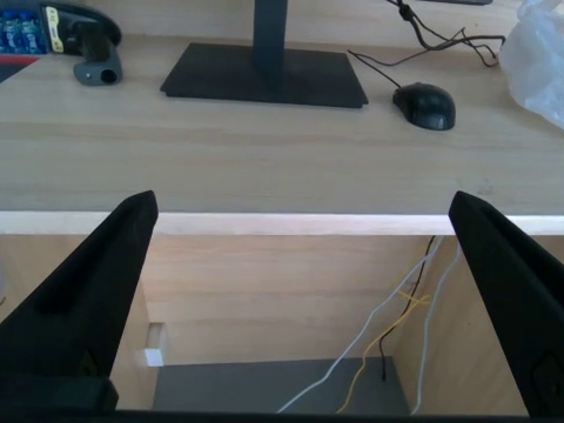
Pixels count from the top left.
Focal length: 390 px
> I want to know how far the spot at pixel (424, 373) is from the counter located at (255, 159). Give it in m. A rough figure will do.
0.93 m
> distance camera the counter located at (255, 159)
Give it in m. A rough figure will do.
0.32 m
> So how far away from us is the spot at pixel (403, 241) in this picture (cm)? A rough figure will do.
92 cm
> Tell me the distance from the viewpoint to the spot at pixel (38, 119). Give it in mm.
354 mm
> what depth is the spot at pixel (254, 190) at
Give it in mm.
280 mm
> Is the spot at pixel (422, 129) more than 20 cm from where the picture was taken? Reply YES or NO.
YES
